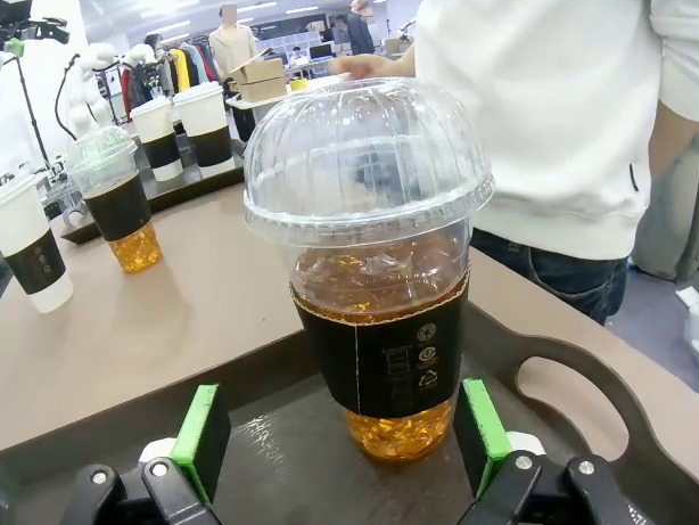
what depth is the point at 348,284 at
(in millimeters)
Around 135mm.
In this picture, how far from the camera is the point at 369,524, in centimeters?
Around 17.4cm.
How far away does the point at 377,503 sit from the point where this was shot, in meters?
Around 0.183m.
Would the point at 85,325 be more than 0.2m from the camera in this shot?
Yep.
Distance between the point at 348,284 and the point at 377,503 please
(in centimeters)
Around 12.5cm.
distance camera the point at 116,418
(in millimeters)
Around 227mm.
